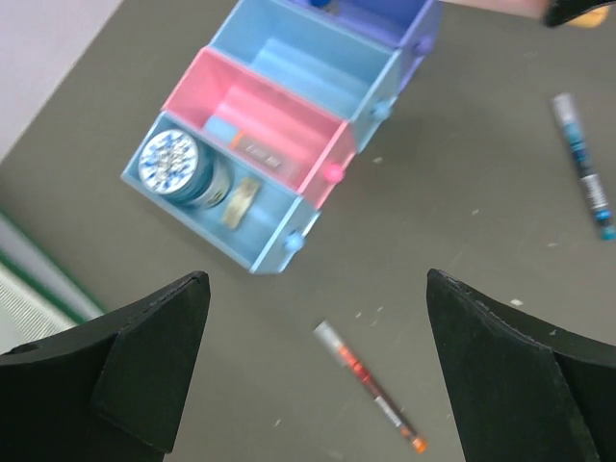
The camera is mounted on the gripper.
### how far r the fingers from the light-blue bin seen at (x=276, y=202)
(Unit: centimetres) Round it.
25

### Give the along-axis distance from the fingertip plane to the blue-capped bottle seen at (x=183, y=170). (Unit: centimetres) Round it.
18

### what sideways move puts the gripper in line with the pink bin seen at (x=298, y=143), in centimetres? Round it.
2 left

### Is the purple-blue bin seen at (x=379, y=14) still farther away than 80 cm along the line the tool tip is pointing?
no

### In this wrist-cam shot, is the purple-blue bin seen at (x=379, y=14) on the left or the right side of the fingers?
right

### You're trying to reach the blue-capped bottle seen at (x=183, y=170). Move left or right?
left

